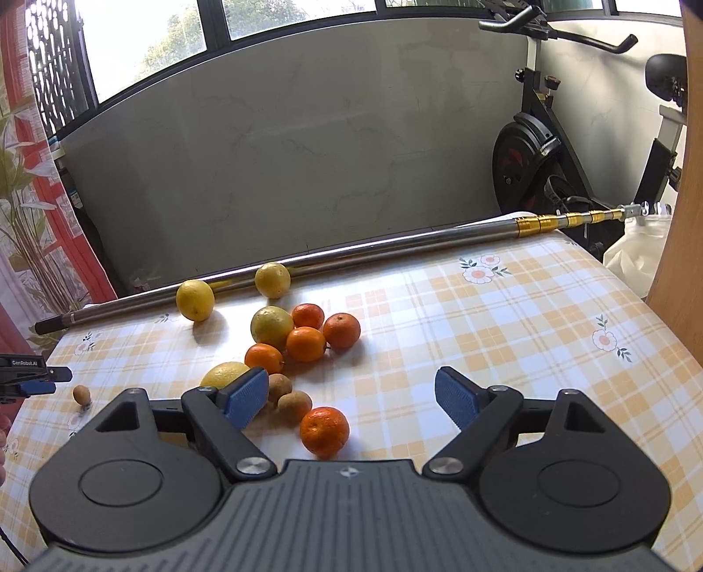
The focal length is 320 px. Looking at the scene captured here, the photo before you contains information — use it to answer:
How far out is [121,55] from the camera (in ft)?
3.287

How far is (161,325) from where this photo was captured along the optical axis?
42.8cm

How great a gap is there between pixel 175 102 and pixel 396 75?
93.1cm

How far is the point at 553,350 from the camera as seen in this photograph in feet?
0.889

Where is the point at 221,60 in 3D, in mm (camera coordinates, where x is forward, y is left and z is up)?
(1014, 514, 931)

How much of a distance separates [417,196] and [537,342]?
123.9 cm

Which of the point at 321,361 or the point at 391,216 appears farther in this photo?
the point at 391,216

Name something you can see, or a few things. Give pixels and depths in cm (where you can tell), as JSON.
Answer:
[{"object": "wooden panel", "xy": [686, 185]}, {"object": "long metal pole", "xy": [396, 244], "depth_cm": 44.4}, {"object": "tangerine", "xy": [324, 430], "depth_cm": 22.7}, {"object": "exercise bike", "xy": [536, 167], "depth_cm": 89.7}]

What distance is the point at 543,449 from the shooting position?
0.055 m

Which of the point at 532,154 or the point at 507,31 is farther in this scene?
the point at 532,154

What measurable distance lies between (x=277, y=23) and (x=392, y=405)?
153.5 centimetres

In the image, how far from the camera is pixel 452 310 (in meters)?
0.347

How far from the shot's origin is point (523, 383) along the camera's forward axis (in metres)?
0.252

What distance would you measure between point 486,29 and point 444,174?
0.756 meters

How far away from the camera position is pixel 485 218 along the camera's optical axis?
4.862 ft

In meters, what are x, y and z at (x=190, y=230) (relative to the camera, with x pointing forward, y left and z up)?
(1.435, 0.765, 0.293)

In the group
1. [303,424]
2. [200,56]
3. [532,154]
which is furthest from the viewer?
[200,56]

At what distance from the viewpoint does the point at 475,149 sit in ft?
4.242
